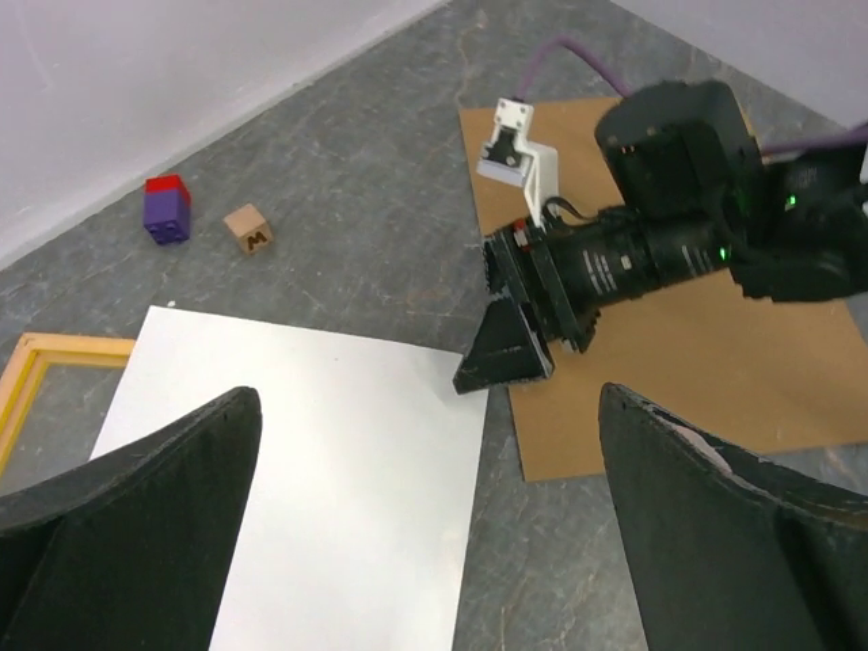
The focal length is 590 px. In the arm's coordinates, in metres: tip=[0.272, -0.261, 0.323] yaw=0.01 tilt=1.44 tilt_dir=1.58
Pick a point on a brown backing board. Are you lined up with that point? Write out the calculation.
Brown backing board: pixel (758, 366)
Where the gripper would land if lowered vertically: (446, 583)
Offset right in the picture ≈ 0.262 m
Offset up in the picture ≈ 0.160 m
Picture right, in the arm's axes = (cos(yaw), sin(yaw)) = (cos(0.01), sin(0.01)) = (1.000, 0.010)
Picture up, in the arm's axes = (-sin(yaw), cos(yaw)) = (-0.010, 1.000)
Move = offset right · picture right + offset up · picture up = 0.262 · (1.000, 0.010) + 0.160 · (-0.010, 1.000) = (0.260, 0.163) m
New position = tip + move = (0.272, -0.261) + (0.260, 0.163) = (0.532, -0.098) m
Length of the move = √(0.260² + 0.163²) = 0.307 m
Lined up (within 0.02 m)? 0.307 ≥ 0.02, so no
